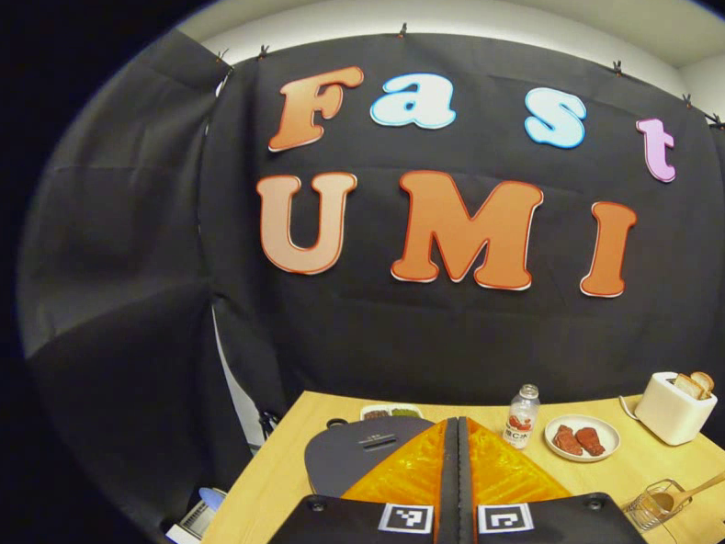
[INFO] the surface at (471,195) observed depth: 648 mm
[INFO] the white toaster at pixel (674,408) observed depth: 305 mm
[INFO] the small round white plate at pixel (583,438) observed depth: 425 mm
